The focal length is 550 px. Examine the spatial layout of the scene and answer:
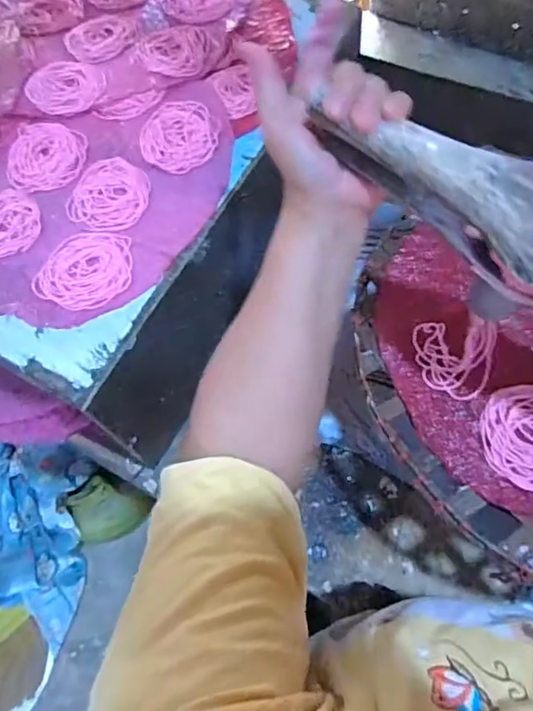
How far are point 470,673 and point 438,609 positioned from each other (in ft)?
0.177

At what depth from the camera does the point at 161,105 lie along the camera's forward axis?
53.4cm

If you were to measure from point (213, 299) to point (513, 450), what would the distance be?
292mm

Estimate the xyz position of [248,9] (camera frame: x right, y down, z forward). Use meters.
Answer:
(-0.021, -0.397, 0.590)

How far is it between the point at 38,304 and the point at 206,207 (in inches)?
6.56

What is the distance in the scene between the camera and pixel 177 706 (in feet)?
0.731

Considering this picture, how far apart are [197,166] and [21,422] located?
374mm

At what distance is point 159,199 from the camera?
49.8cm

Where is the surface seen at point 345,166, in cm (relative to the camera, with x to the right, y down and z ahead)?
(4.8, -11.8, 33.0)

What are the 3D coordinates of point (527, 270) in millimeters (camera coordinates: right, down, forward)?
(135, -45, 281)

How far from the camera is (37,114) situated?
0.533 m

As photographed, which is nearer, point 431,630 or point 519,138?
point 431,630

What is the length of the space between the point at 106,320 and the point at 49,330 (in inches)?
1.85

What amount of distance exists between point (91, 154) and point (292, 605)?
43.7 cm

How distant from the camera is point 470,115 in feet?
2.096

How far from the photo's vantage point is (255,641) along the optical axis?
0.249 metres

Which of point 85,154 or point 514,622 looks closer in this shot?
point 514,622

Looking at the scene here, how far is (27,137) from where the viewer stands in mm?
526

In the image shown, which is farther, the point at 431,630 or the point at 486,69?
the point at 486,69

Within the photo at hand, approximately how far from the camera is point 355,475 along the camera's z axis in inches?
24.80

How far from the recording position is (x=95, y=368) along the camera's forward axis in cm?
43.8

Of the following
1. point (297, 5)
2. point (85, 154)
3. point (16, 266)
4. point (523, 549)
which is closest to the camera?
point (523, 549)

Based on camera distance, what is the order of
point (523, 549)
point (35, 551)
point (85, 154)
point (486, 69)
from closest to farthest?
point (523, 549)
point (85, 154)
point (486, 69)
point (35, 551)
